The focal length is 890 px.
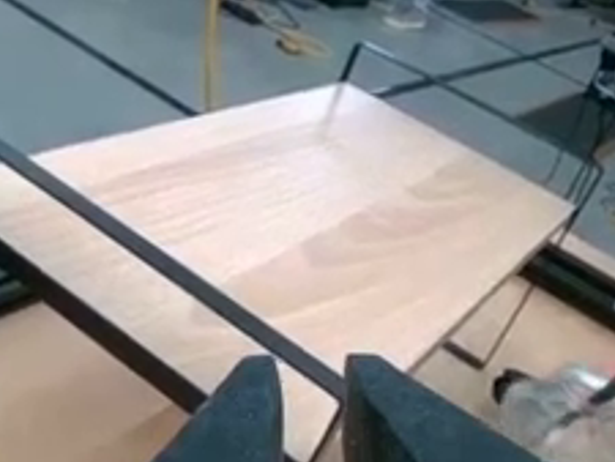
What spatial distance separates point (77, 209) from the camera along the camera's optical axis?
0.375 meters

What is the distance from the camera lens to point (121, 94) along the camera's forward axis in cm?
303.7

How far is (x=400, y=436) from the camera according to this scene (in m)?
0.083

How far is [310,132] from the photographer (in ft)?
1.837

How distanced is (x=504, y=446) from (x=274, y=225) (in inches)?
13.99

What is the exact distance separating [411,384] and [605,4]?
4641 millimetres

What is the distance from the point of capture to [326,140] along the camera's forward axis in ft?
1.823

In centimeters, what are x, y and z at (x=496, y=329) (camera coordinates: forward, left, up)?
(75.0, -15.3, -8.1)

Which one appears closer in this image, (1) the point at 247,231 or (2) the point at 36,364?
(1) the point at 247,231

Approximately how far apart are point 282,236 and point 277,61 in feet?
10.842

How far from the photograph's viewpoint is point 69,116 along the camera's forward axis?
2.750 m

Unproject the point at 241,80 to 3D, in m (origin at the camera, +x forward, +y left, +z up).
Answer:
(3.365, 0.259, 0.572)

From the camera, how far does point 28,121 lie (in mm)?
2634

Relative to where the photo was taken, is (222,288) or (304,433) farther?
(222,288)

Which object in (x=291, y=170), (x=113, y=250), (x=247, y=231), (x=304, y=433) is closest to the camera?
(x=304, y=433)

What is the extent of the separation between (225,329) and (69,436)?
17.7 cm

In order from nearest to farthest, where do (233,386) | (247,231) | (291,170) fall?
(233,386) < (247,231) < (291,170)

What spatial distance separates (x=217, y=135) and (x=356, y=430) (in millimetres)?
417

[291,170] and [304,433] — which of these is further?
[291,170]

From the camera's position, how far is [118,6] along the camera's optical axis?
3628 millimetres

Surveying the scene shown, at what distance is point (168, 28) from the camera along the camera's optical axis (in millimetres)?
3593

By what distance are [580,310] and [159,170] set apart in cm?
52.8

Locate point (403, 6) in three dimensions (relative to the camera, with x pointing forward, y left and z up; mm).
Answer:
(4323, -446, 1080)
